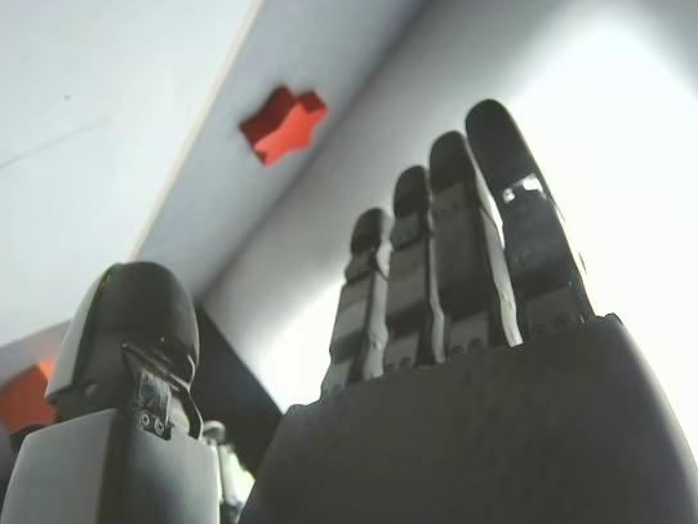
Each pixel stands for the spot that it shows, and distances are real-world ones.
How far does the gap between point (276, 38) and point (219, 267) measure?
0.30m

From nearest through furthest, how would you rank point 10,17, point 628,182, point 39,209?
1. point 10,17
2. point 39,209
3. point 628,182

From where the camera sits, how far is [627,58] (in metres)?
0.29

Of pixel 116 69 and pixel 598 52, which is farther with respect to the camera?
pixel 598 52

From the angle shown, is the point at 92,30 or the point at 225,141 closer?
the point at 92,30

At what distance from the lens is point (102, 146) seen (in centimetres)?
21.8

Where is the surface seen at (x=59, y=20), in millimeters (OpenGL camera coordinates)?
(-98, 82, -157)

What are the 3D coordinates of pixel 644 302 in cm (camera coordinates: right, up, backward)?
(24.4, -3.3, -33.4)

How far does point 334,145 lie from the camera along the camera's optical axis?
0.40 metres

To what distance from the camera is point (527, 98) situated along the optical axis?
1.075 feet

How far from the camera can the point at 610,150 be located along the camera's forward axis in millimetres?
314

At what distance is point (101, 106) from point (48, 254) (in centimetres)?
10.6

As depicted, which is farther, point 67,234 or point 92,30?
point 67,234

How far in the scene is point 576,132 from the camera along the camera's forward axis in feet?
1.05

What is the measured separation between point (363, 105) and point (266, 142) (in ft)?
0.39

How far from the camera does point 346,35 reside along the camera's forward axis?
287 mm

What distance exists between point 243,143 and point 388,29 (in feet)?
0.43

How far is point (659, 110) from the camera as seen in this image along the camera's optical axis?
0.29m

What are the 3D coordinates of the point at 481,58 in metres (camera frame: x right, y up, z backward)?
(0.101, 0.154, -0.332)

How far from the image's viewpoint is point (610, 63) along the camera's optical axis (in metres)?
0.30

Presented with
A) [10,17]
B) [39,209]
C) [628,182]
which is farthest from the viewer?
[628,182]

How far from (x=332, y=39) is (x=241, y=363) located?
0.42 m

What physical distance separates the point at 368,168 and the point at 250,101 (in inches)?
5.75
